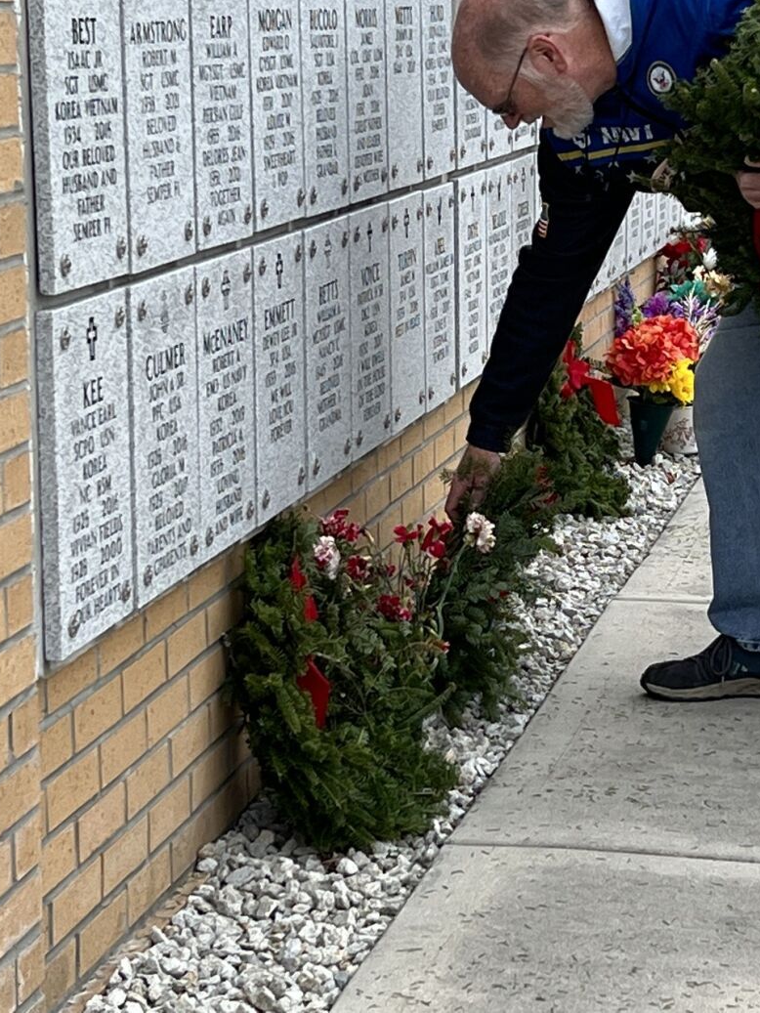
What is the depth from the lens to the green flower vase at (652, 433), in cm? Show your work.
Edges: (662, 399), (639, 464)
Actual size across the view: about 22.7 cm
Size in the image = sqrt((662 - 639)^2 + (464 - 399)^2) = 69 px
Focal length: about 2150 px
Distance from the camera = focal length * actual size / size in the image = 2150 * 22.7 / 69 = 707.3 cm
